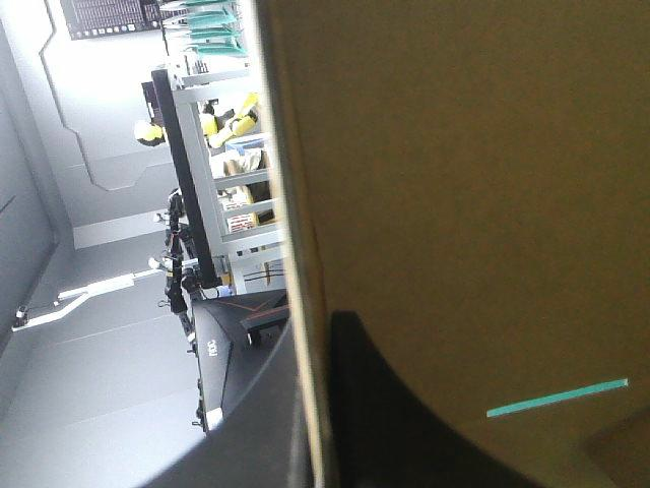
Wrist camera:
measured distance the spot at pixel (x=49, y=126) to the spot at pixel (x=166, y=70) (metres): 3.55
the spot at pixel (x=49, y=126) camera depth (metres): 4.75
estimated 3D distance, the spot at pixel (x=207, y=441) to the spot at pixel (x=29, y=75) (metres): 5.36
